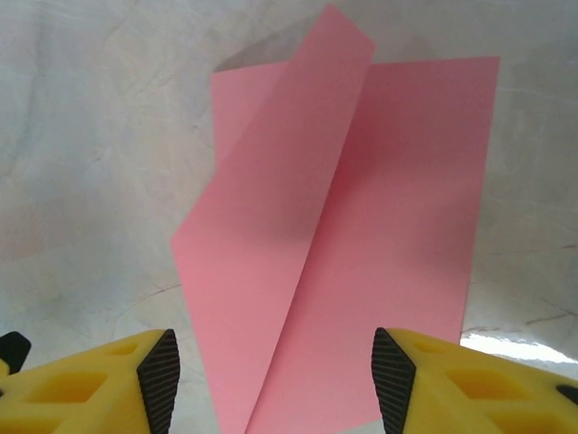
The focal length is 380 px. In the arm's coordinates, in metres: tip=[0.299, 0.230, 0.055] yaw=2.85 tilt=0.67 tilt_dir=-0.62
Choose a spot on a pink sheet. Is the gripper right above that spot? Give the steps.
Pink sheet: at (349, 224)
Going straight down, the gripper lands at: (352, 282)
Gap right in the image ≈ -0.001 m
Gap up in the image ≈ 0.021 m
Image right, in the arm's axes = (cos(yaw), sin(yaw)) = (cos(2.85), sin(2.85)) = (-0.958, 0.287)
Image up, in the arm's axes = (-sin(yaw), cos(yaw)) = (-0.287, -0.958)
Move = gap right × image right + gap up × image up = -0.001 × (-0.958, 0.287) + 0.021 × (-0.287, -0.958) = (-0.005, -0.020) m
Goal = tip + move = (0.299, 0.230) + (-0.005, -0.020) = (0.294, 0.210) m
Distance to move = √((-0.005)² + (-0.020)²) = 0.021 m
Lined up (within 0.02 m)? 0.021 ≥ 0.02, so no
